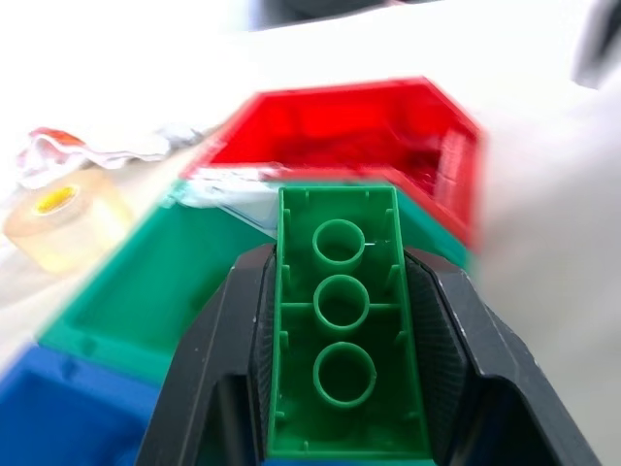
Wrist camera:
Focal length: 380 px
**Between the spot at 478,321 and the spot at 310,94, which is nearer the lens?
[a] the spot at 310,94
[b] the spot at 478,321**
b

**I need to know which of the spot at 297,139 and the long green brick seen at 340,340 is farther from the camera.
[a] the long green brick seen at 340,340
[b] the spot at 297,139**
b

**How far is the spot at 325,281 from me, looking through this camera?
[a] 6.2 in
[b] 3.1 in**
b

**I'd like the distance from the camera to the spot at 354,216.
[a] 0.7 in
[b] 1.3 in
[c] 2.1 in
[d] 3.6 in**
d

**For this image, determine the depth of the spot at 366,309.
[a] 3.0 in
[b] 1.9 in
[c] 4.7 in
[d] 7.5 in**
a

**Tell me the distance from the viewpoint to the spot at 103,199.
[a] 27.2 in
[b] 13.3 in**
b

